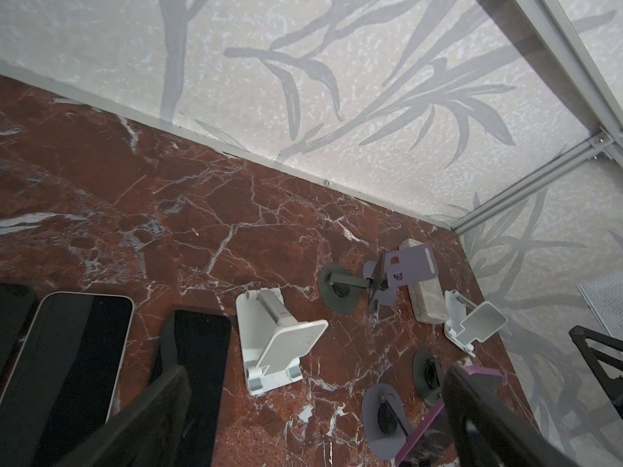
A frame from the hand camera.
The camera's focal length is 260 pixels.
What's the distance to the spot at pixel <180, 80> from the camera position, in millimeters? 389mm.
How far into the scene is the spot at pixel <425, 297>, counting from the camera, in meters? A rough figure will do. 0.50m.
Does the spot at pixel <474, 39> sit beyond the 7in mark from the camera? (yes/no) Yes.
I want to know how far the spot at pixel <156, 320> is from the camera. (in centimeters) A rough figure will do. 28cm.
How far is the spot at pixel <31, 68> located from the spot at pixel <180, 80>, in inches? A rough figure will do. 7in.
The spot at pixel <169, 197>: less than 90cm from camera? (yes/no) Yes.
